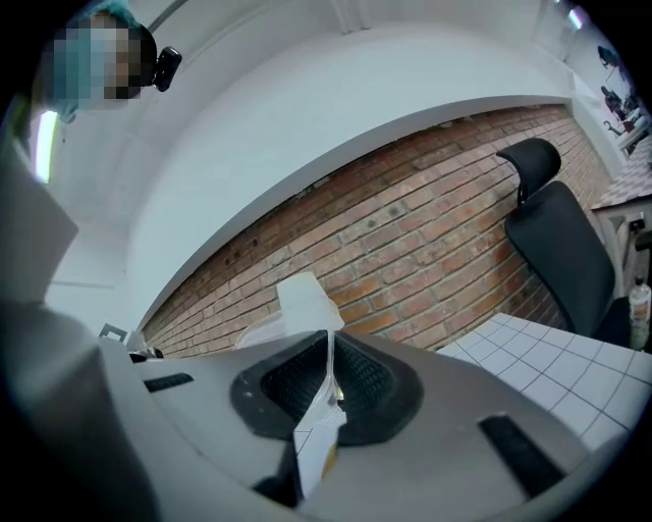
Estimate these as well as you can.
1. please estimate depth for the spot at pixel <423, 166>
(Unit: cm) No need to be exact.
~46cm.
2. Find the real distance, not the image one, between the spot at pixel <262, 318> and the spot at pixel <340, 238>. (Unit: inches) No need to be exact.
~18in.
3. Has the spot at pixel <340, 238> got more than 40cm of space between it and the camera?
Yep.
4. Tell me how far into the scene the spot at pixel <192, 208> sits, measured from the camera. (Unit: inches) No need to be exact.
~24in.
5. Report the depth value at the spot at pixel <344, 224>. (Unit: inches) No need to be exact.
~21in.
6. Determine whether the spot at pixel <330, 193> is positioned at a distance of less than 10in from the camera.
Nope.
